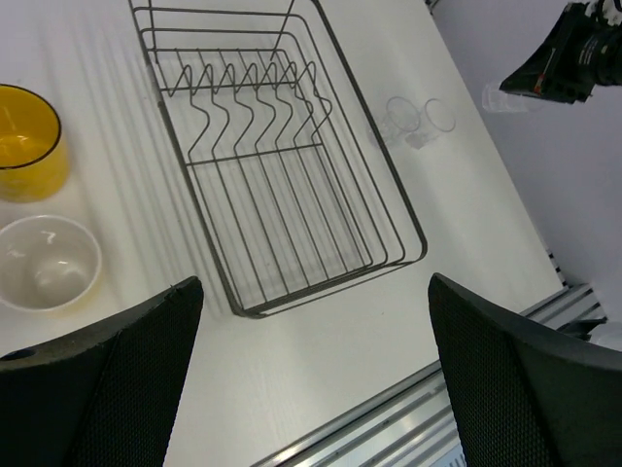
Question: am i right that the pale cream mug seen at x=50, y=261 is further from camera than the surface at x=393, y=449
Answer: No.

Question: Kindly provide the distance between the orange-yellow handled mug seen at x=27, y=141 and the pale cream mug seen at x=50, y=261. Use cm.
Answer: 13.8 cm.

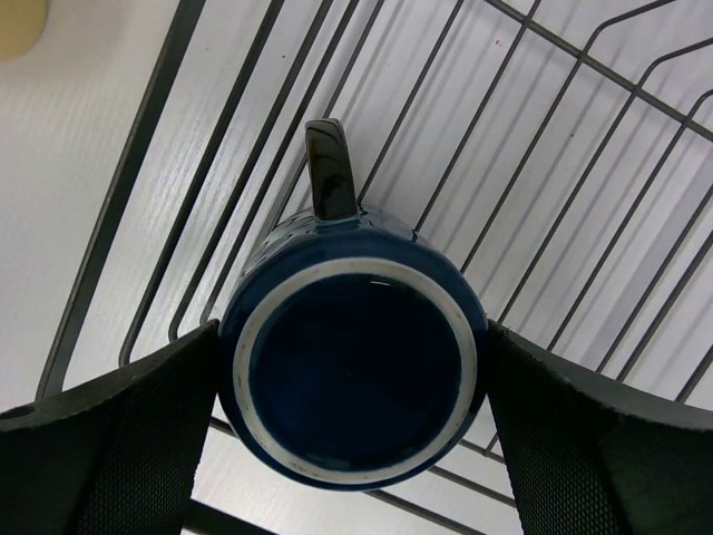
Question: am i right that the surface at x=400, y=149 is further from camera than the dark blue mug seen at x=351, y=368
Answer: Yes.

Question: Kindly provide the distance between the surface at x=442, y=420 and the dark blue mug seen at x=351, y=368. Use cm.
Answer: 3.2 cm.

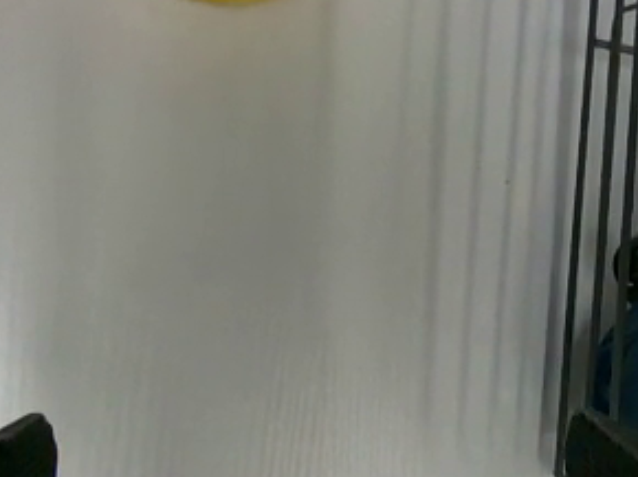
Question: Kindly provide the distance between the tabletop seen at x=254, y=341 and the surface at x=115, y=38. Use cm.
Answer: 13.1 cm.

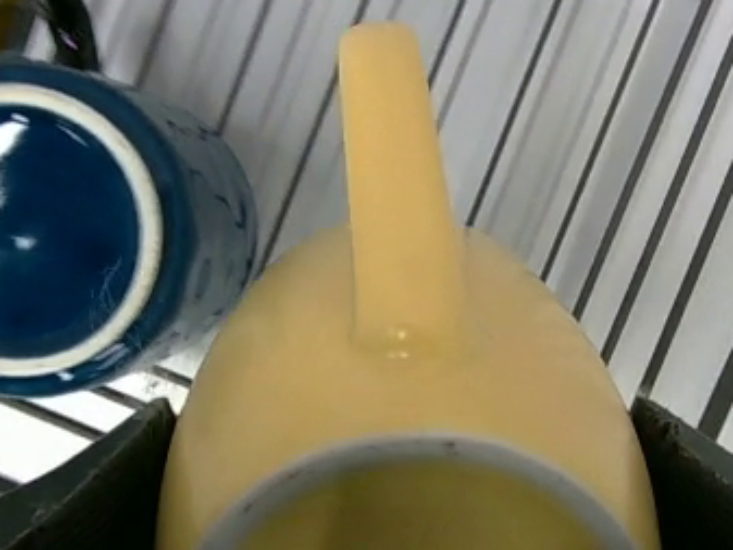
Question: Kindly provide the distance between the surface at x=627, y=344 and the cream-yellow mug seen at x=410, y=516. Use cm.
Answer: 23.4 cm.

